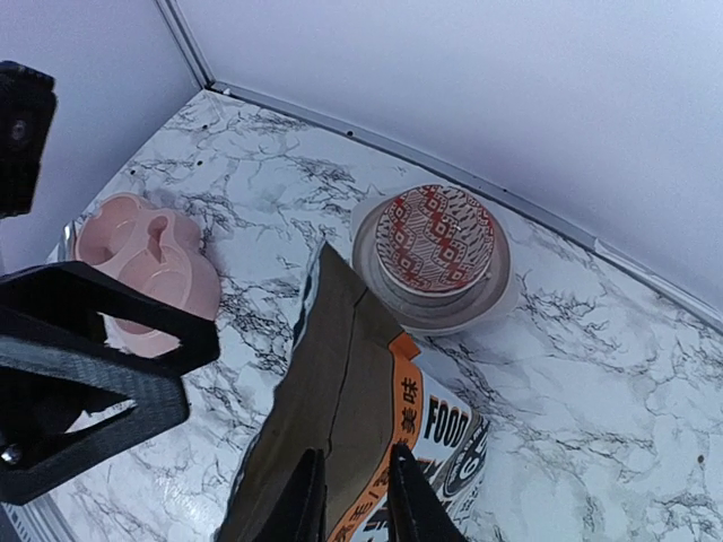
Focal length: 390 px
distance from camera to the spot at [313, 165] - 22 inches.
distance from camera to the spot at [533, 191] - 18 inches.
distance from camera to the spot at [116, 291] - 5 inches.
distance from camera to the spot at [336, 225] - 20 inches.
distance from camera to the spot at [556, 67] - 12 inches.
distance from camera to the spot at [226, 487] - 15 inches.
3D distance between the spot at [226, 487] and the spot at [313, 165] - 17 inches.
